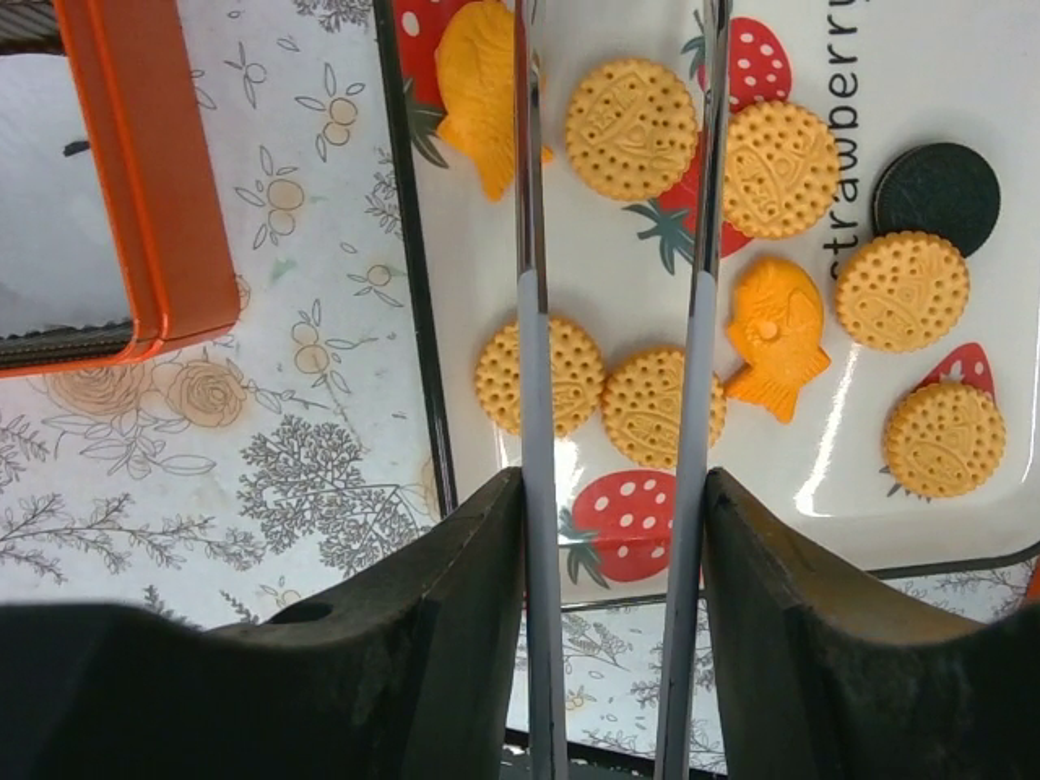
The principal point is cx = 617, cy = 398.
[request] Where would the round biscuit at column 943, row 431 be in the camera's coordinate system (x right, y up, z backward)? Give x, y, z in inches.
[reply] (5.1, -0.5, -11.0)
